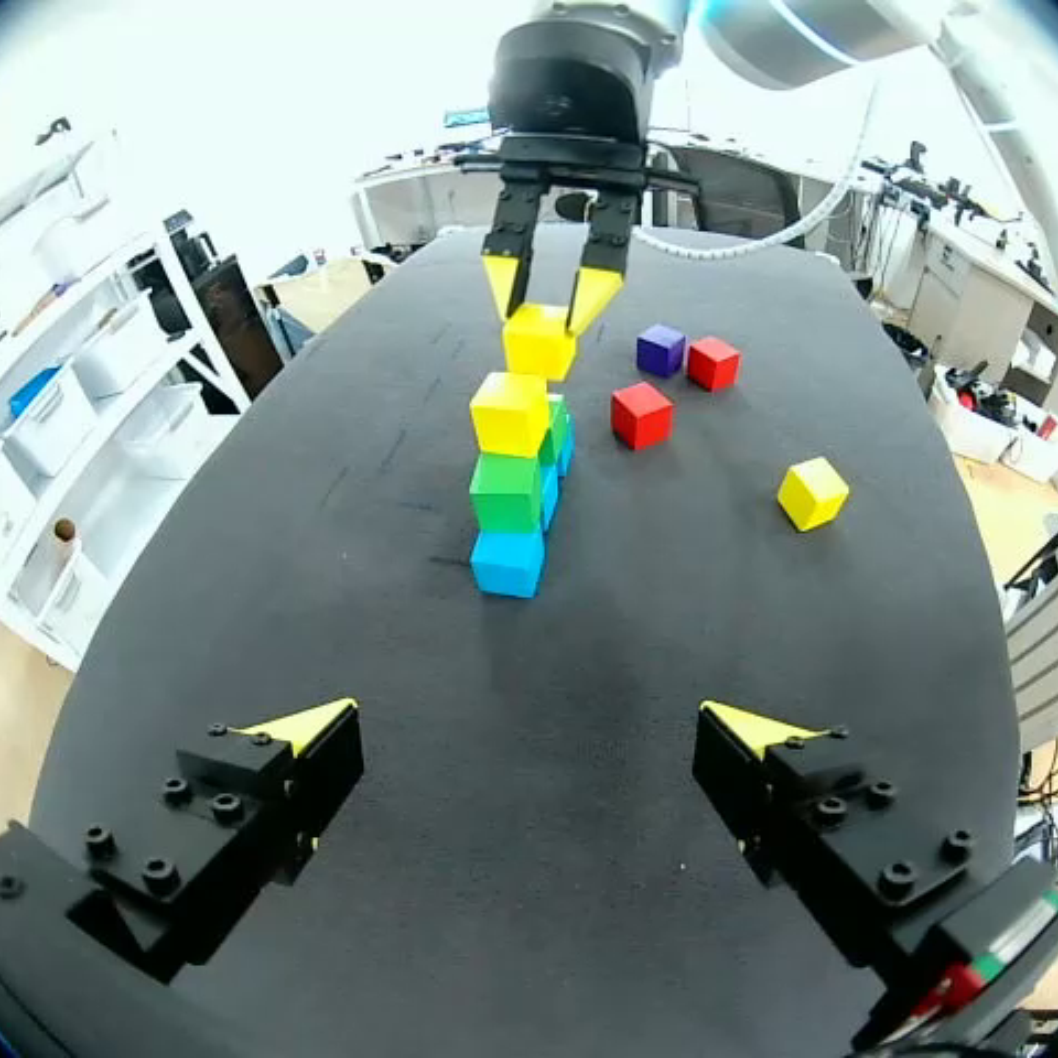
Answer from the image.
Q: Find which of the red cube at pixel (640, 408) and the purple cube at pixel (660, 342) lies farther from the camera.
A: purple cube
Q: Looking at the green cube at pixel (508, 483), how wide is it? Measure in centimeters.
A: 3.3
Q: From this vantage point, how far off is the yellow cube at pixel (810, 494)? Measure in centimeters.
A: 23.5
